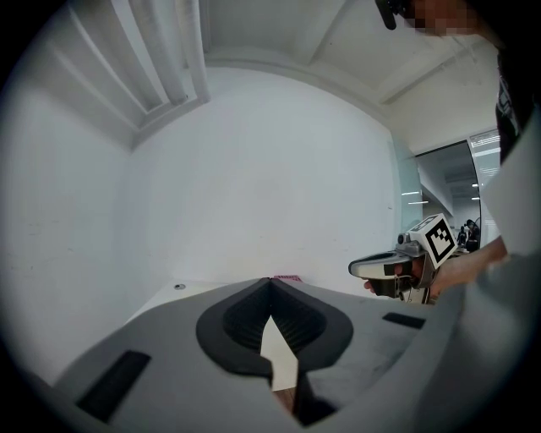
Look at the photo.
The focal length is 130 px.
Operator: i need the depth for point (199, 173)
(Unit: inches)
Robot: 27.8 in.
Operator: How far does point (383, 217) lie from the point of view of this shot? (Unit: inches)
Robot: 41.4 in.
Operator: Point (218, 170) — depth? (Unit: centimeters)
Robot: 73.1 cm.
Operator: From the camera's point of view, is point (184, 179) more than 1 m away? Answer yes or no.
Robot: No.
